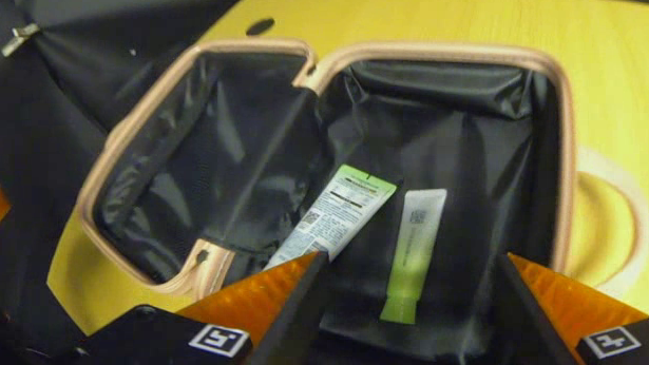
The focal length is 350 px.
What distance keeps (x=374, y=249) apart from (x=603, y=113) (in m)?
0.271

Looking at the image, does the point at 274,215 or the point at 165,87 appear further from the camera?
the point at 165,87

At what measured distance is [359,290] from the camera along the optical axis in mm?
253

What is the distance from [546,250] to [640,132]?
0.209 m

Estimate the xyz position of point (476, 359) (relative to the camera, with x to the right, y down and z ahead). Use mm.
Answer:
(93, 148, 193)

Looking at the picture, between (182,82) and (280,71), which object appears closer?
(280,71)

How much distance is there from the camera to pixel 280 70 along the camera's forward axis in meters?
0.337

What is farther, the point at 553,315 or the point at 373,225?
the point at 373,225

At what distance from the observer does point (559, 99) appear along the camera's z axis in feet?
0.651

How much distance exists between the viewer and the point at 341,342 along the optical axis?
233mm

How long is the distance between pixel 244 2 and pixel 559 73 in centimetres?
63.1

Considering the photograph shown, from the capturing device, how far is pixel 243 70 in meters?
0.367

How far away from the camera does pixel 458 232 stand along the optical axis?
0.800ft

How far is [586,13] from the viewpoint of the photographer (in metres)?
0.304

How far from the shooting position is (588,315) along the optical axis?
7.9 centimetres

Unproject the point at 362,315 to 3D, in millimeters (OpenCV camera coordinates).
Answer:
(23, 117, 242)

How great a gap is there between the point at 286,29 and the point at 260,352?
0.530 meters
